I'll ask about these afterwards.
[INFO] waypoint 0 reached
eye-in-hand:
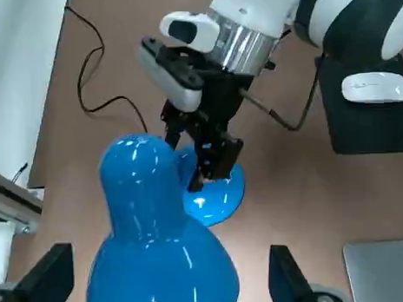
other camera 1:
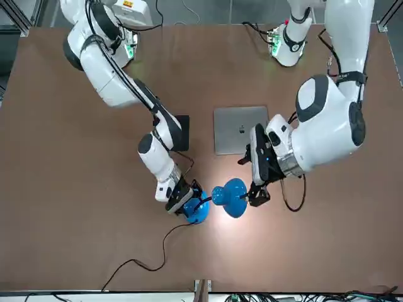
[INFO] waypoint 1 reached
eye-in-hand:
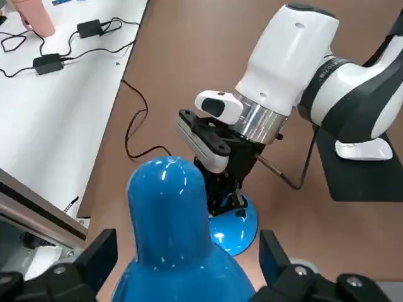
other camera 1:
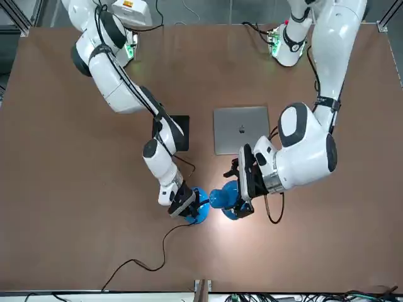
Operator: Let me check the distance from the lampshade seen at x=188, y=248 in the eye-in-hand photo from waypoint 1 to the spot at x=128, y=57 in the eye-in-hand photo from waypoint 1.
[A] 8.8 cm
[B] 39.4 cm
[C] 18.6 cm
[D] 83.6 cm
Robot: [D]
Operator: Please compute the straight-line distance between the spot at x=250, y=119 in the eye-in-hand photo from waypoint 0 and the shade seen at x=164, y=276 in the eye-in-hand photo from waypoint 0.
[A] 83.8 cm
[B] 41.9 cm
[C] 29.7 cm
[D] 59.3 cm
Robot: [B]
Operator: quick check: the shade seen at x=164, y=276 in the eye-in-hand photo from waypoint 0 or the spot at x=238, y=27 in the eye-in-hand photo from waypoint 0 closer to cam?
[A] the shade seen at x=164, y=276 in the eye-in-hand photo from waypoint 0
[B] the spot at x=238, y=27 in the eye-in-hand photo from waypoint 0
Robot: [A]
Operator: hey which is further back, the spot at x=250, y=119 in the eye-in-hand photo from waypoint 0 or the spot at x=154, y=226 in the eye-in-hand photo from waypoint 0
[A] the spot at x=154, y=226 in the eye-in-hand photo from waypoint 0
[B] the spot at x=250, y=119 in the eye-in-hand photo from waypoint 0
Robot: [B]
